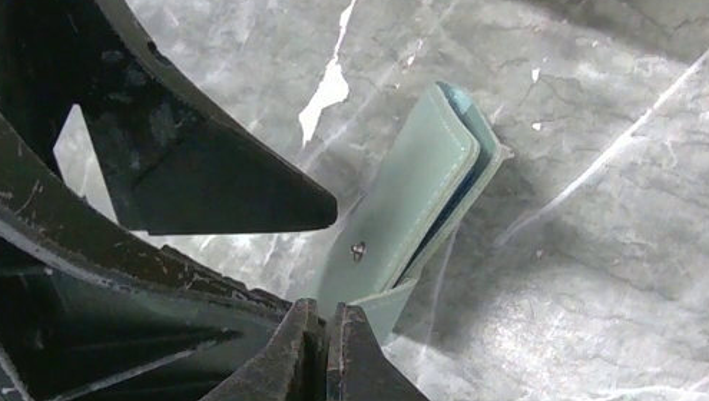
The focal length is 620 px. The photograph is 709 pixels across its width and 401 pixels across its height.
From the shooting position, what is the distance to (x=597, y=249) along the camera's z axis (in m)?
0.204

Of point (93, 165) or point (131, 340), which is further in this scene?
point (93, 165)

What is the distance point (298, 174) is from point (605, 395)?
126 millimetres

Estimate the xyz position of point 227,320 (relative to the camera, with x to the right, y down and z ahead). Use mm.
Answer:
(-31, 29, 150)

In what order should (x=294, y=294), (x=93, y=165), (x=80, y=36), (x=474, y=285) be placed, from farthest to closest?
1. (x=93, y=165)
2. (x=294, y=294)
3. (x=474, y=285)
4. (x=80, y=36)

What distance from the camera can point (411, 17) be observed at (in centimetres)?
24.2

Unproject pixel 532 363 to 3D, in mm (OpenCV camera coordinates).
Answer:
(63, 58, 216)

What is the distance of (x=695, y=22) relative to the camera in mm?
188

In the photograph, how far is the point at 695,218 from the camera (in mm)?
188

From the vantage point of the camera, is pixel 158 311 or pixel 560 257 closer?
pixel 158 311

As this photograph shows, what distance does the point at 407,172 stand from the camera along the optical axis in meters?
0.185

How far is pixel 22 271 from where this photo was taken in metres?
0.130

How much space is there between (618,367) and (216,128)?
15.0cm

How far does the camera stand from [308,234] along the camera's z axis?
0.271 meters

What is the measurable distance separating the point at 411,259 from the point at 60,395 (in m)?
0.099

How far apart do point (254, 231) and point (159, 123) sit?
0.170 ft

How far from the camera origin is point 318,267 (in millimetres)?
268

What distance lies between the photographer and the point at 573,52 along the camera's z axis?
20.8cm

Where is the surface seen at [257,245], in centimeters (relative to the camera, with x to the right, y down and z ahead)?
(-4.5, 2.1, 28.9)

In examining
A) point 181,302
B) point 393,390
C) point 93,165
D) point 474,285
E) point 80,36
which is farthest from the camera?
point 93,165

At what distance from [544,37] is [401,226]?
0.088 meters

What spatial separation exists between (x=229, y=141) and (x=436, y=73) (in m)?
0.085

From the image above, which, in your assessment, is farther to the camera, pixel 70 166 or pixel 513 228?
pixel 70 166
